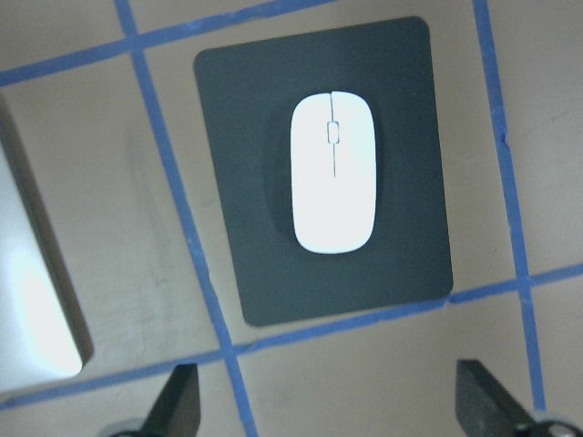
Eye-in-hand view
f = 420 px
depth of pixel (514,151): 312 millimetres
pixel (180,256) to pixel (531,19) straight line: 303 millimetres
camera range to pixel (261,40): 293 millimetres
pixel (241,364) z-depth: 335 millimetres
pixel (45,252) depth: 312 millimetres
